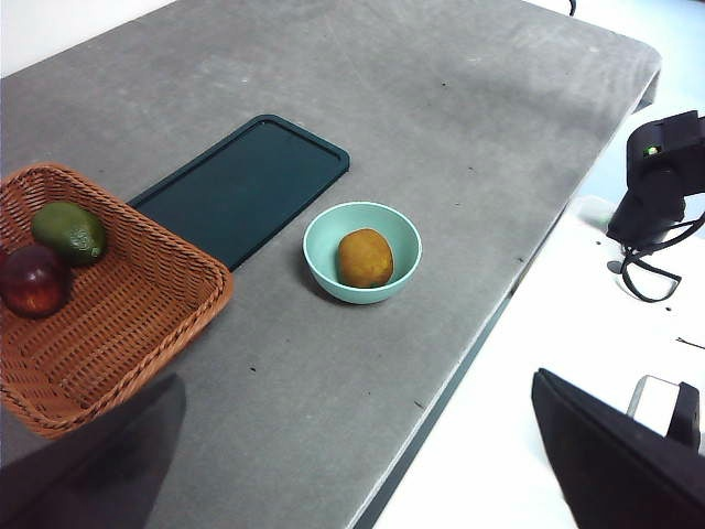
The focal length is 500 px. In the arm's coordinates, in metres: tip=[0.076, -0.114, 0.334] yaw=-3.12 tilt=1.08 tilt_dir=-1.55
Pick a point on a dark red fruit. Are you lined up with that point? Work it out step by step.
Dark red fruit: at (35, 278)
Where the gripper would land if lowered straight down: below the picture
Offset right in the picture ≈ -0.292 m
Offset up in the picture ≈ 0.229 m
Picture right, in the arm's axes = (cos(yaw), sin(yaw)) = (cos(-3.12), sin(-3.12)) = (-1.000, -0.022)
Picture up, in the arm's axes = (-sin(yaw), cos(yaw)) = (0.022, -1.000)
Move = offset right × picture right + offset up × picture up = -0.292 × (-1.000, -0.022) + 0.229 × (0.022, -1.000) = (0.297, -0.223) m
Target = tip + move = (0.076, -0.114) + (0.297, -0.223) = (0.373, -0.337) m
Length of the move = √(0.297² + (-0.223)²) = 0.371 m
Lined up (within 0.02 m)? 0.371 ≥ 0.02, so no
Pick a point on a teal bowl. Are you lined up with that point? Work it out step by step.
Teal bowl: at (348, 217)
Where the gripper would land if lowered straight down: below the picture
Offset right in the picture ≈ -0.014 m
Offset up in the picture ≈ 0.341 m
Picture right, in the arm's axes = (cos(yaw), sin(yaw)) = (cos(-3.12), sin(-3.12)) = (-1.000, -0.022)
Picture up, in the arm's axes = (-sin(yaw), cos(yaw)) = (0.022, -1.000)
Move = offset right × picture right + offset up × picture up = -0.014 × (-1.000, -0.022) + 0.341 × (0.022, -1.000) = (0.022, -0.341) m
Target = tip + move = (0.076, -0.114) + (0.022, -0.341) = (0.098, -0.455) m
Length of the move = √(0.022² + (-0.341)²) = 0.342 m
Lined up (within 0.02 m)? 0.342 ≥ 0.02, so no
